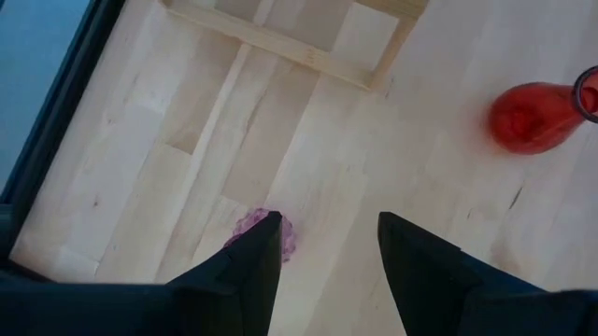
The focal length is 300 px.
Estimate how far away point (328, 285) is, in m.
0.318
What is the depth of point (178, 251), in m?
0.329
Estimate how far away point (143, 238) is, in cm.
33.1
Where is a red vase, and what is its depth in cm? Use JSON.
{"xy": [540, 110], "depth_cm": 26.6}
